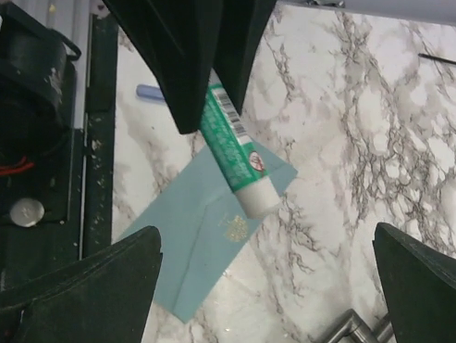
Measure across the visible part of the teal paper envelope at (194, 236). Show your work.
Real size ~ 11.1 cm
Endpoints: (154, 199), (227, 267)
Size in the image = sqrt((227 - 154)**2 + (267 - 199)**2) = 100 px
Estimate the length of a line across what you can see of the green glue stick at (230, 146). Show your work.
Real size ~ 1.8 cm
Endpoints: (213, 156), (249, 137)
Size in the image = sqrt((249 - 213)**2 + (156 - 137)**2) = 41 px
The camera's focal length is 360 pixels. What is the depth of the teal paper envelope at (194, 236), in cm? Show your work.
Distance = focal length * real size / size in the image = 360 * 11.1 / 100 = 40.0 cm
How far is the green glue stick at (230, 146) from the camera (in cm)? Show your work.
Distance = focal length * real size / size in the image = 360 * 1.8 / 41 = 15.8 cm
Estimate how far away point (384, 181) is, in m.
0.50
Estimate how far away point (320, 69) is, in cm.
54.2
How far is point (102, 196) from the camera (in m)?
0.40
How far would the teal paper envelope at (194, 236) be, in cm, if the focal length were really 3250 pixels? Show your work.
Distance = focal length * real size / size in the image = 3250 * 11.1 / 100 = 360.8 cm
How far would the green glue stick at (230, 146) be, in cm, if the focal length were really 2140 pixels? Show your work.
Distance = focal length * real size / size in the image = 2140 * 1.8 / 41 = 94.0 cm
